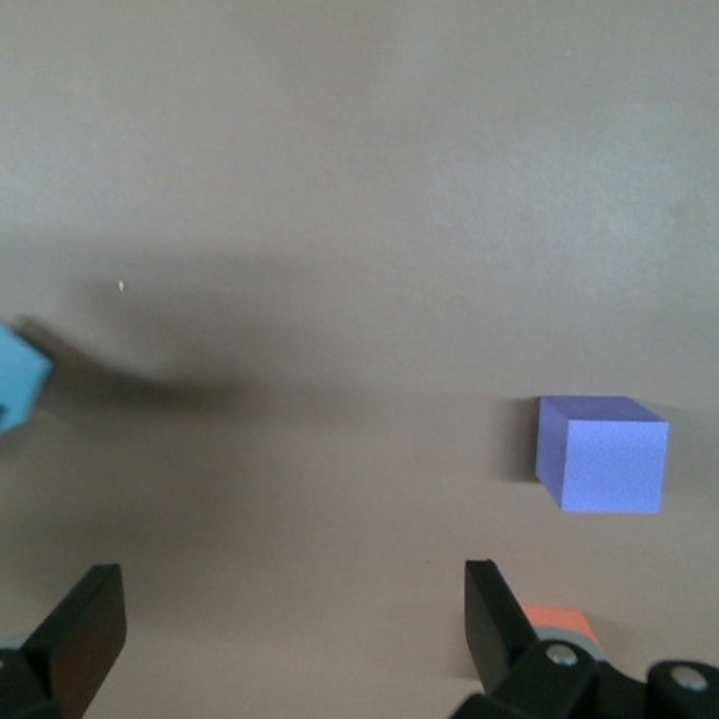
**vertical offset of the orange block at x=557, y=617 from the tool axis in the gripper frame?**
163 mm down.

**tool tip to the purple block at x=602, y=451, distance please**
256 mm.

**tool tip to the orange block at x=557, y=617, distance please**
350 mm.

